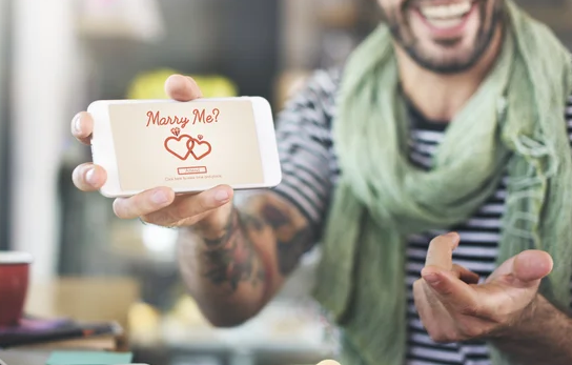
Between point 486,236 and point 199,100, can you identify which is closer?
point 199,100

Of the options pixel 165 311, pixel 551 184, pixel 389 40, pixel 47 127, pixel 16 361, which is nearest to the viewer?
pixel 16 361

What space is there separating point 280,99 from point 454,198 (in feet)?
6.63

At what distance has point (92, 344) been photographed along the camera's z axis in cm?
87

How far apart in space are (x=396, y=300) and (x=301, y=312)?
1144 mm

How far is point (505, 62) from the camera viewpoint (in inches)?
40.3

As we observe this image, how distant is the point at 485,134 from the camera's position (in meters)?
1.01

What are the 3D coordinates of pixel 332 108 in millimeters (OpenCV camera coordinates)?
(70, -109, 1182)

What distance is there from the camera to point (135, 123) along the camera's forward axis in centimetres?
73

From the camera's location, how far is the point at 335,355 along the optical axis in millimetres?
1208

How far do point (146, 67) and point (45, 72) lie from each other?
496 millimetres

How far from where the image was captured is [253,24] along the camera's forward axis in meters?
3.24

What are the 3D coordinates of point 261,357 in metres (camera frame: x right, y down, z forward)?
(-0.06, 0.43, 1.98)

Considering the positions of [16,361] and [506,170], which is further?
[506,170]

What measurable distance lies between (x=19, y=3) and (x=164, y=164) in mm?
2259

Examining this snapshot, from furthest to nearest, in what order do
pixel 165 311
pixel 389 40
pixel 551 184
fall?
pixel 165 311 → pixel 389 40 → pixel 551 184

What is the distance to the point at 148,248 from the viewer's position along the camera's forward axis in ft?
8.93

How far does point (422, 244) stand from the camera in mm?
1078

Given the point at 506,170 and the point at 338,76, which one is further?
the point at 338,76

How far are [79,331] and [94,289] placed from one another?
45 centimetres

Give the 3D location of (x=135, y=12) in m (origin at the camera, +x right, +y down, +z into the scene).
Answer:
(-0.54, -0.61, 2.83)

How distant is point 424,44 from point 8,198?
2114 mm

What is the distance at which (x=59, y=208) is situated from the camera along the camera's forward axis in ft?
8.56
